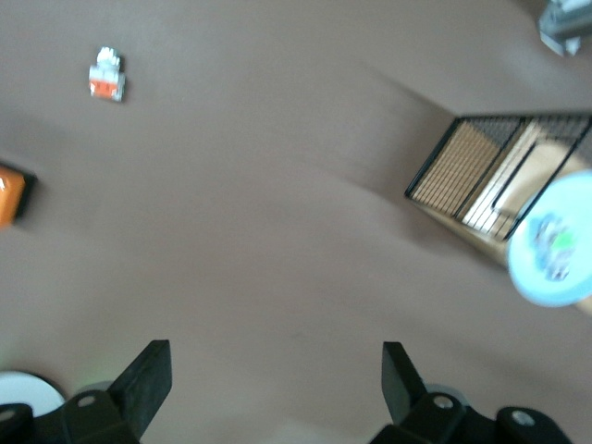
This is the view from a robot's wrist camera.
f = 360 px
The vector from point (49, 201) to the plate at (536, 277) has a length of 72.6 cm.
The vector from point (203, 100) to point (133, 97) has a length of 10.0 cm.
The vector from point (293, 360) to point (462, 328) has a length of 34.1 cm.
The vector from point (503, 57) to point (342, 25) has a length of 27.2 cm.
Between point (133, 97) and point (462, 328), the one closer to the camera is point (133, 97).
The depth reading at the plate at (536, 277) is 50.4 cm.
